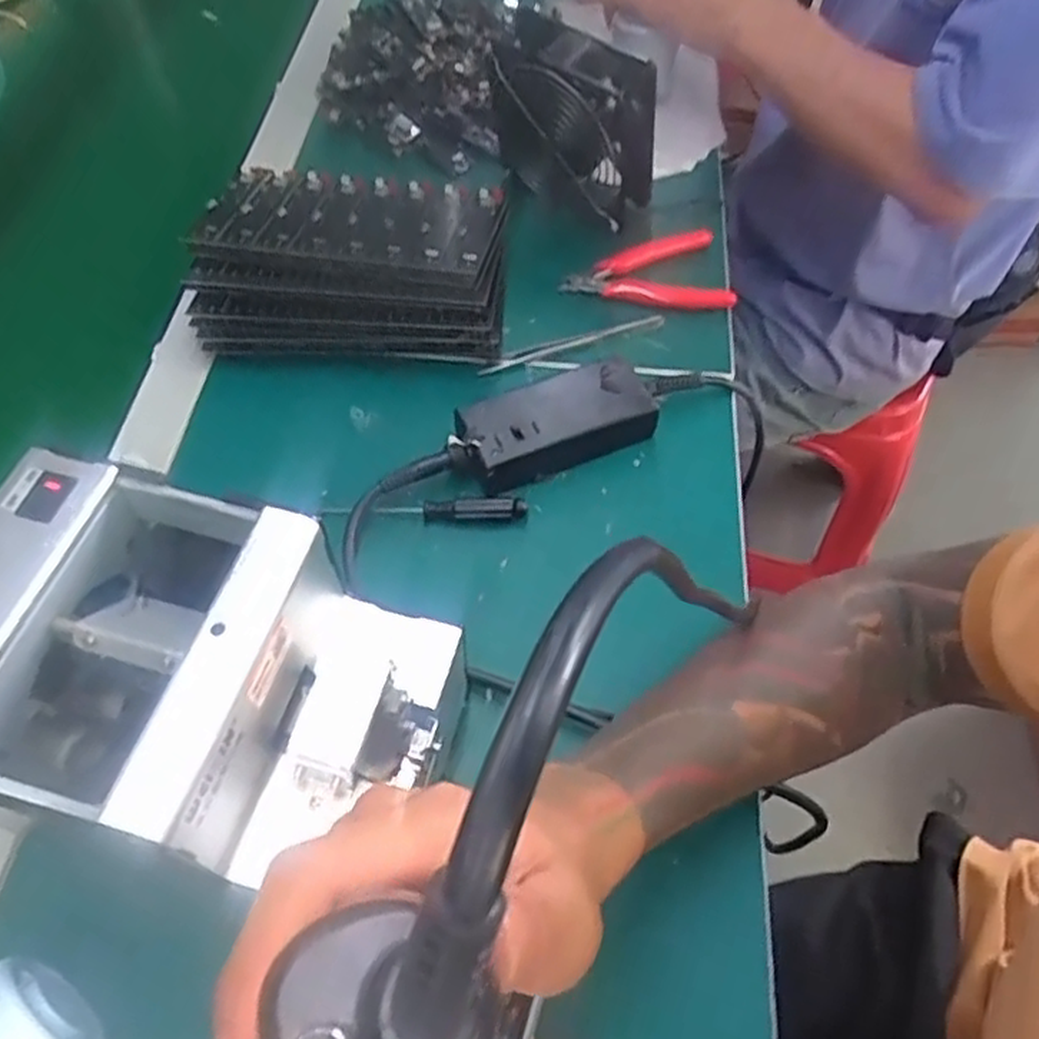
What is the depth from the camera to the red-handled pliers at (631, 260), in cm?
57.6
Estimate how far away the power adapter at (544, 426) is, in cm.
49.5
